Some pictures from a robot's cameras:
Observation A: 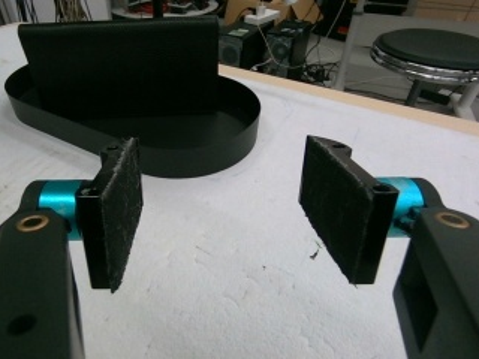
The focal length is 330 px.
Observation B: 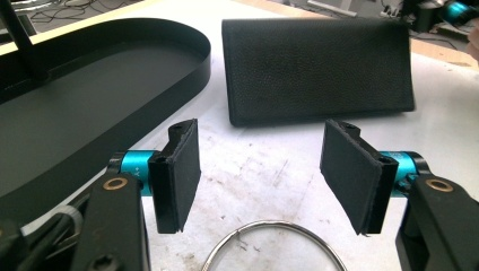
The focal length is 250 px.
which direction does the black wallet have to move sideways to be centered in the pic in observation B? Left.
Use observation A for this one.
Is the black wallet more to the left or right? Left.
